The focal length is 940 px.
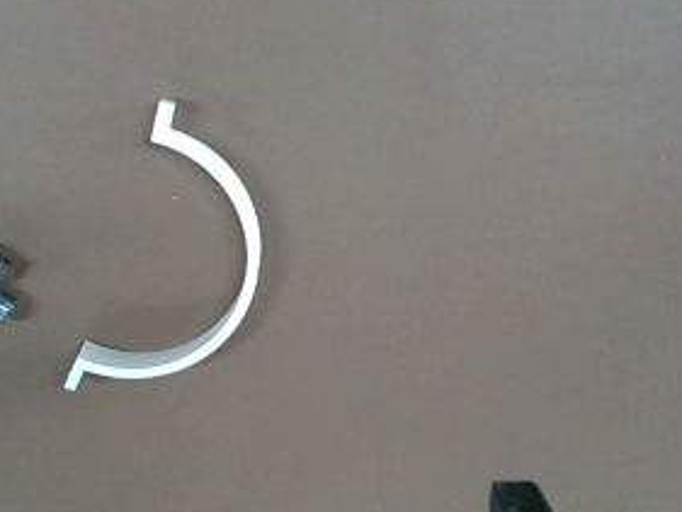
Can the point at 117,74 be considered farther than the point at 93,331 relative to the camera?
No

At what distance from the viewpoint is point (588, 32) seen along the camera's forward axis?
57.7 centimetres

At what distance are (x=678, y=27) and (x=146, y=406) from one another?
0.414m

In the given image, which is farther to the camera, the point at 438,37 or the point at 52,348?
the point at 52,348

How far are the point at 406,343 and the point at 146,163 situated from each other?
0.665 ft

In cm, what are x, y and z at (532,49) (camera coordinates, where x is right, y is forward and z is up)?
(11.8, 57.8, 12.8)

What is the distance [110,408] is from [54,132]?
18.6cm

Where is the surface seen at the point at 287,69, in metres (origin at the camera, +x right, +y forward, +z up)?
(-0.033, 0.573, 0.116)

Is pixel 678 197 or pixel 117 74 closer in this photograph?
pixel 117 74

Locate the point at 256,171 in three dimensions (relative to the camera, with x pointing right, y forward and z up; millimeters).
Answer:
(-54, 589, 54)

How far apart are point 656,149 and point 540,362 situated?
0.155 m

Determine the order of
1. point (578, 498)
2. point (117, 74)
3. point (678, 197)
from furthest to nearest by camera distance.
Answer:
point (578, 498), point (678, 197), point (117, 74)

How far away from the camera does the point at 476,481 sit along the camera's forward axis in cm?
64.8

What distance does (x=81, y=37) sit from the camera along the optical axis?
1.843 feet

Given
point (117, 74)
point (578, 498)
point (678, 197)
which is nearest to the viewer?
point (117, 74)

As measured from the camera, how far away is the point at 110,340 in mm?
612

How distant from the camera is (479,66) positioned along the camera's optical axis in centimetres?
57.9

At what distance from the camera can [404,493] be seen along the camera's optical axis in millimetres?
648

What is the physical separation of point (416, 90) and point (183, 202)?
162 millimetres

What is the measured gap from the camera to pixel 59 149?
579 millimetres

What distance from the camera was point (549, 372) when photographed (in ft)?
2.072

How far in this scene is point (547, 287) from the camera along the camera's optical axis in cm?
61.7

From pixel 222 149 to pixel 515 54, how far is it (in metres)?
0.191
